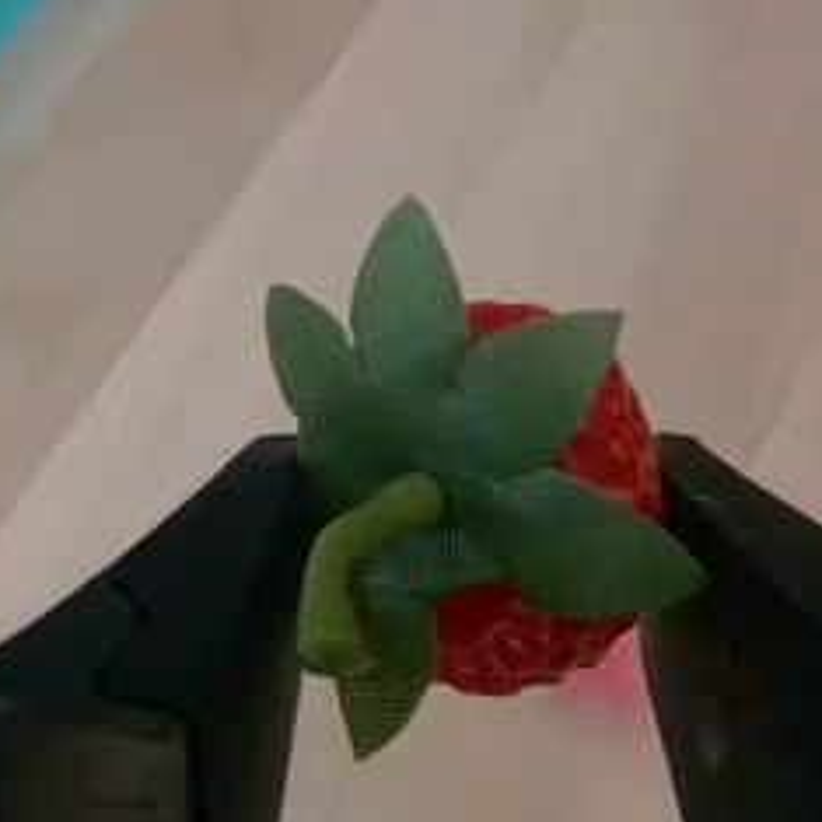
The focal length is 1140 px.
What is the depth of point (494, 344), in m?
0.092
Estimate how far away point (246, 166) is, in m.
0.275
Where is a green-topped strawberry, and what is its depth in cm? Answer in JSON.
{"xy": [498, 554], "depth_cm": 8.8}
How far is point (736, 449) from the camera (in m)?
0.274
